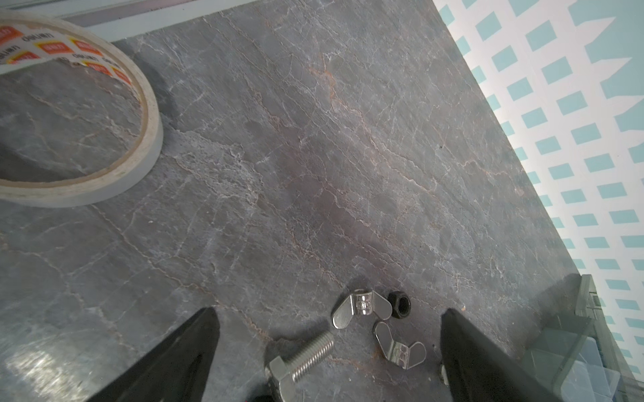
Q1. How far is the shiny silver hex-head bolt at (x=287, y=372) from the closed-fingertip point along each camera axis (x forward, y left, z up)? Report x, y, z in cm, measured from the fingertips.
A1. (5.1, 2.5, -5.6)

Q2. From the gripper's fingertips, what is the position of the black nut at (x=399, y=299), in cm? Axes: x forward, y left, z up.
A2. (12.0, -7.0, -4.3)

